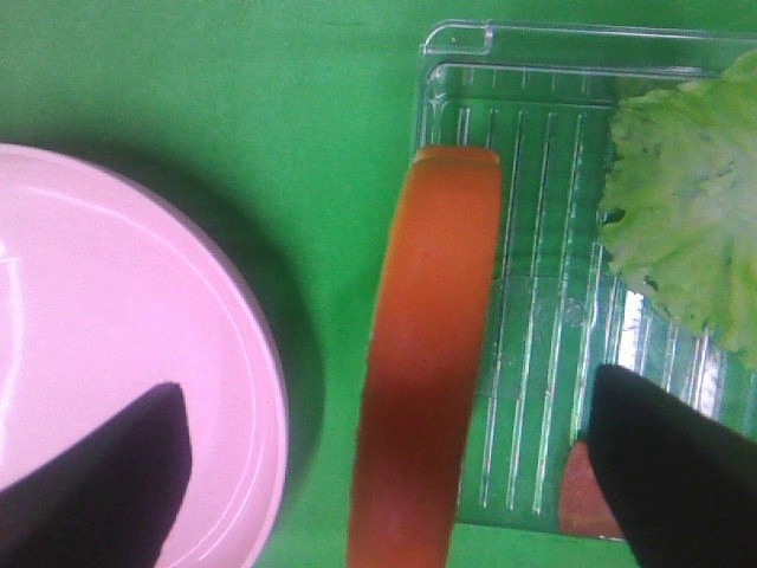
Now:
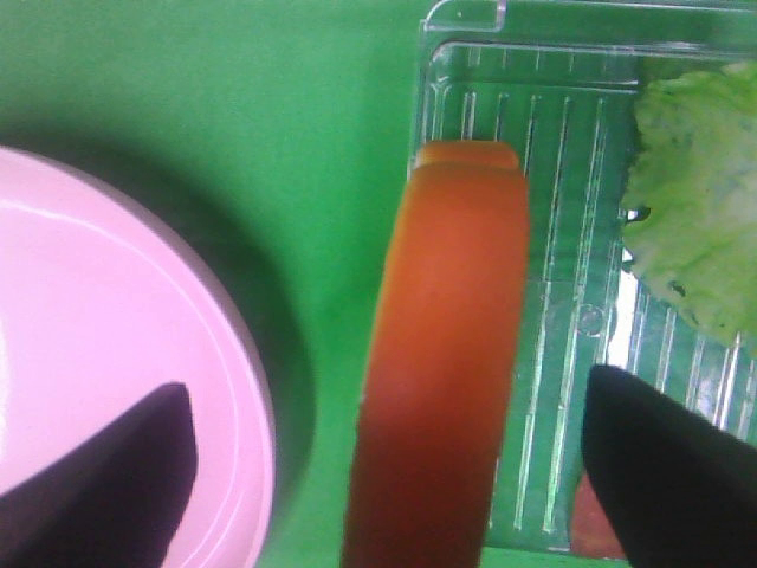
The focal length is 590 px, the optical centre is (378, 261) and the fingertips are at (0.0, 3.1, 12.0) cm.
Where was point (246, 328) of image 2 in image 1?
[264, 316]
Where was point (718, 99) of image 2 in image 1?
[679, 114]
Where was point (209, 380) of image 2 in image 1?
[229, 365]
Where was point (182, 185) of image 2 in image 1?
[208, 188]
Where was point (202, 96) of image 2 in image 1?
[227, 110]
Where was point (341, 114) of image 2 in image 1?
[350, 126]
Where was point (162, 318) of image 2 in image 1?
[186, 308]
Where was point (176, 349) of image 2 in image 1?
[199, 336]
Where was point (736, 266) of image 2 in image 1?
[702, 263]
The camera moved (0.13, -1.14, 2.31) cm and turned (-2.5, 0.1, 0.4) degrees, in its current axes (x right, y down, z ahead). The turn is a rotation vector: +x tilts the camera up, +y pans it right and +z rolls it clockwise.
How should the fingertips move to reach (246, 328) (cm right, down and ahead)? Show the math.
Same point in image 1: (264, 316)
Lens distortion: small
Without the rotation = (264, 316) rotated by (2.5, -0.1, -0.4) degrees = (264, 291)
Shift in y = 291 - 328 = -37 px
Pixels from centre = 291 - 261 = 30 px
Depth = (focal length * move down - pixels from centre * move ahead) / shift = (590 * (-1.14) - 30 * 2.31) / (-37) = (-672.6 - 69.3) / (-37) = -741.9 / (-37) = 20.1 cm
Right of the camera = (x - centre x) * depth / focal length = (246 - 378) * 20.1 / 590 = -4.5 cm
Down from the camera = (y - centre y) * depth / focal length = (328 - 261) * 20.1 / 590 = 2.3 cm
Offset = (right, down, depth) - fingertips = (-4.5, 2.3, 20.1) - (0.0, 3.1, 12.0) = (-4.5, -0.8, 8.1) cm
Between the fingers? no
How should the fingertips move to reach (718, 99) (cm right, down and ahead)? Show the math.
Same point in image 1: (679, 114)
Lens distortion: small
Without the rotation = (679, 114) rotated by (2.5, -0.1, -0.4) degrees = (680, 84)
Shift in x = 680 - 718 = -38 px
Pixels from centre = 680 - 378 = 302 px
Depth = (focal length * move right - pixels from centre * move ahead) / shift = (590 * 0.13 - 302 * 2.31) / (-38) = (76.7 - 697.62) / (-38) = -620.92 / (-38) = 16.3 cm
Right of the camera = (x - centre x) * depth / focal length = (718 - 378) * 16.3 / 590 = 9.4 cm
Down from the camera = (y - centre y) * depth / focal length = (99 - 261) * 16.3 / 590 = -4.5 cm
Offset = (right, down, depth) - fingertips = (9.4, -4.5, 16.3) - (0.0, 3.1, 12.0) = (9.4, -7.6, 4.3) cm
Between the fingers? no
